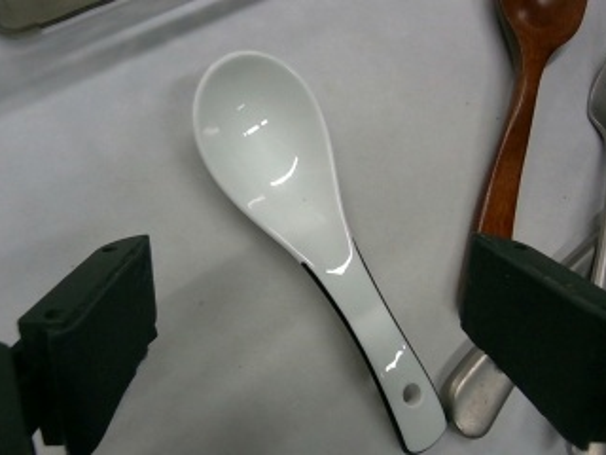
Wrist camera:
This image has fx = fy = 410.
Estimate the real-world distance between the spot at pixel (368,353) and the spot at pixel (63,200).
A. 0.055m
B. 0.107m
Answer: B. 0.107m
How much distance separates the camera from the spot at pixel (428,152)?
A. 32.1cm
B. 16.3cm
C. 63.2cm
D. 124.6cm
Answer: B. 16.3cm
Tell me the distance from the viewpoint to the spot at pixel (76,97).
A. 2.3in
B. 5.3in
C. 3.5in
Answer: B. 5.3in
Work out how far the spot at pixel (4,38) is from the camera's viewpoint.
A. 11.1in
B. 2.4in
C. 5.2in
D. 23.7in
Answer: C. 5.2in
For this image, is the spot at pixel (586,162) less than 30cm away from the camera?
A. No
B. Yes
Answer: B. Yes
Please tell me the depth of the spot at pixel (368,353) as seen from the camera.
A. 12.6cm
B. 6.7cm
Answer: A. 12.6cm
